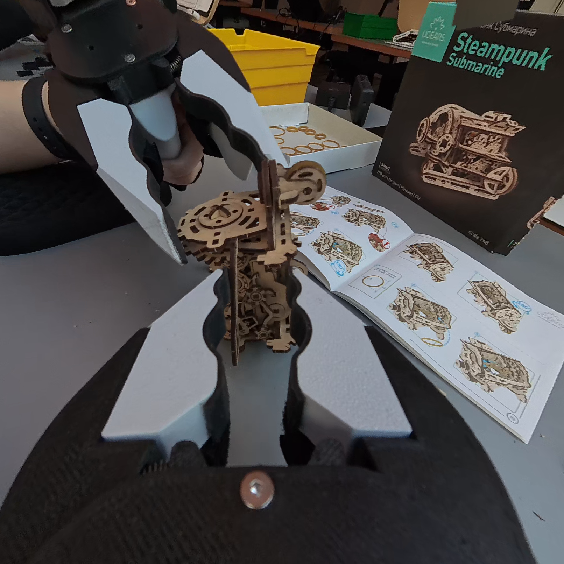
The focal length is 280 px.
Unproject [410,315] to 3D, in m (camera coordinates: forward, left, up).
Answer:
(0.227, -0.099, -0.026)

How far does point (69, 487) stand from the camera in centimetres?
4.9

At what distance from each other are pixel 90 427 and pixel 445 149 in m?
0.381

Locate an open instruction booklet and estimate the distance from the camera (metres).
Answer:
(435, 302), 0.241 metres

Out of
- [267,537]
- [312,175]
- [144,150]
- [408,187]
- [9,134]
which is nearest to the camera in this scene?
[267,537]

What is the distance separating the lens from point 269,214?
13.8 centimetres

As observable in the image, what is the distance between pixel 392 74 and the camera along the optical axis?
197.9 centimetres

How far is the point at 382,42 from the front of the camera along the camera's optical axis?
1.822 m

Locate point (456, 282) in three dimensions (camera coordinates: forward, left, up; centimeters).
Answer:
(26.3, -15.3, -0.1)

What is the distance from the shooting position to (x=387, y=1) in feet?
9.216

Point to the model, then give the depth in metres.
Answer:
(253, 244), 0.143 metres

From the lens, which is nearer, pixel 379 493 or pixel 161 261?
pixel 379 493

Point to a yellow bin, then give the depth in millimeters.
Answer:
(275, 62), 472 millimeters

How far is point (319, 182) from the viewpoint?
137 mm

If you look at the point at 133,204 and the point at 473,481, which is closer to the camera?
the point at 473,481

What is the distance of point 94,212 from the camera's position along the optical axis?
9.95 inches

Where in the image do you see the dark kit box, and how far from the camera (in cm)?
[489,121], 28.0 cm

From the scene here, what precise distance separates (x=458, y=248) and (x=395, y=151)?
150 millimetres

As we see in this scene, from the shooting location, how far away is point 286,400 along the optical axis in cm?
17.2

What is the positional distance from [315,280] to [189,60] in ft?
0.571

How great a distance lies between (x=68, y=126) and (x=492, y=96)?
335 millimetres
